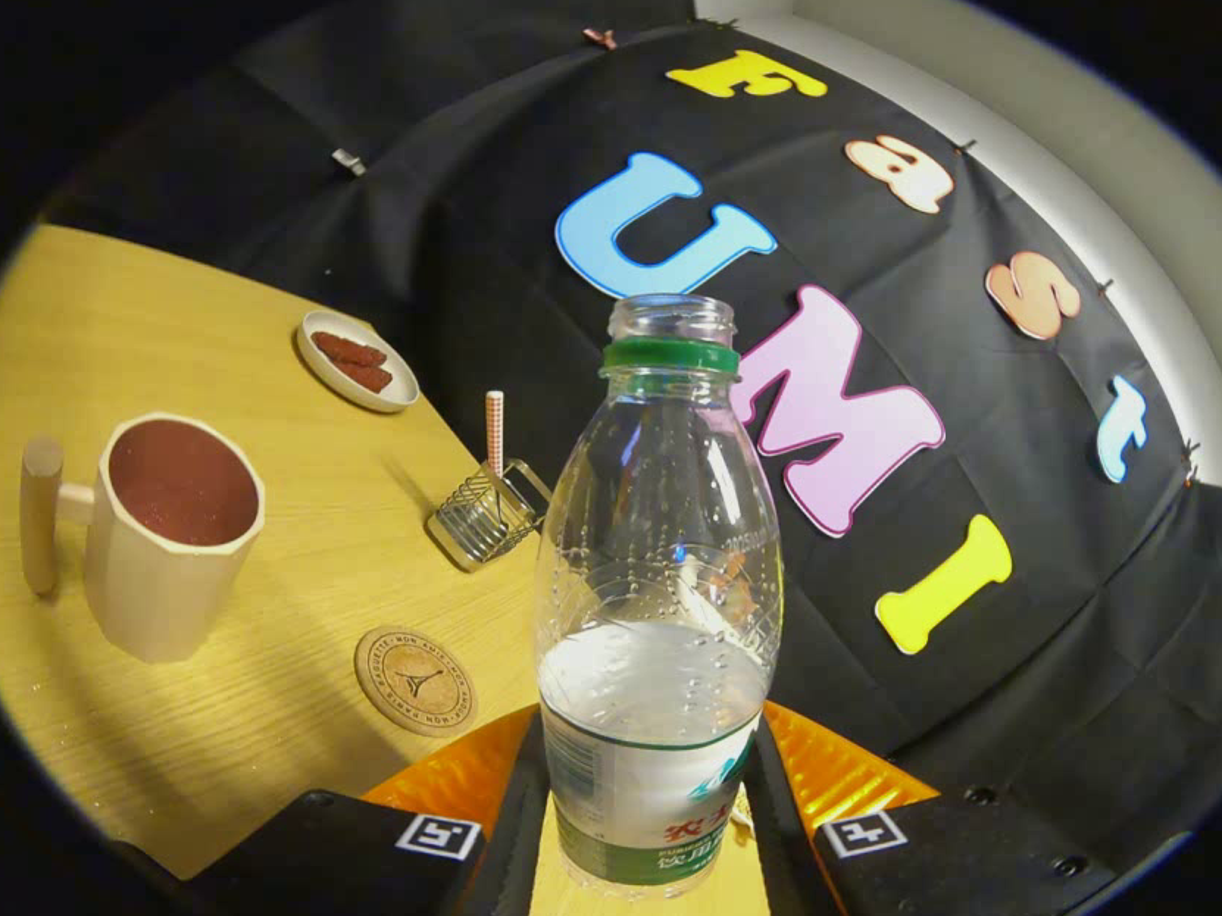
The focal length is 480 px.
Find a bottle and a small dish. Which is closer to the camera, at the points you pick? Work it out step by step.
Bottle: at (656, 557), depth ~ 9.8 cm
Small dish: at (328, 322), depth ~ 55.9 cm
Comparison: 9.8 < 55.9
Closer: bottle
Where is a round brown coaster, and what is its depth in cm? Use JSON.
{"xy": [413, 682], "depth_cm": 25.4}
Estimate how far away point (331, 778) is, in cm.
15.5
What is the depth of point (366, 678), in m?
0.228
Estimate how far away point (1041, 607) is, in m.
0.689
